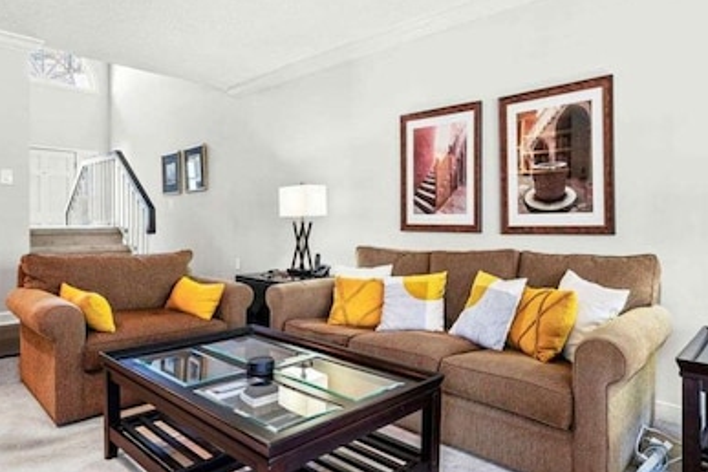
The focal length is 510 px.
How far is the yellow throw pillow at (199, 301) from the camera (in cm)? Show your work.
Edge pixels: (172, 287), (220, 304)
Actual size ≈ 31.5 cm
Apparent size = √((220 - 172)² + (304 - 287)²) = 51 px
Depth = focal length × actual size / apparent size = 510 × 31.5 / 51 = 315.0 cm
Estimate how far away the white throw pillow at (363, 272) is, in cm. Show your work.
Edge pixels: (334, 272), (392, 271)
Actual size ≈ 36.3 cm
Apparent size = √((392 - 334)² + (272 - 271)²) = 58 px
Depth = focal length × actual size / apparent size = 510 × 36.3 / 58 = 319.2 cm
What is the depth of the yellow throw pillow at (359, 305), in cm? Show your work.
Edge pixels: (331, 303), (383, 303)
Actual size ≈ 30.1 cm
Apparent size = 383 - 331 = 52 px
Depth = focal length × actual size / apparent size = 510 × 30.1 / 52 = 295.2 cm
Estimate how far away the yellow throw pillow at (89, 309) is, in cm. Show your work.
Edge pixels: (63, 282), (111, 333)
Actual size ≈ 36.0 cm
Apparent size = √((111 - 63)² + (333 - 282)²) = 70 px
Depth = focal length × actual size / apparent size = 510 × 36.0 / 70 = 262.3 cm
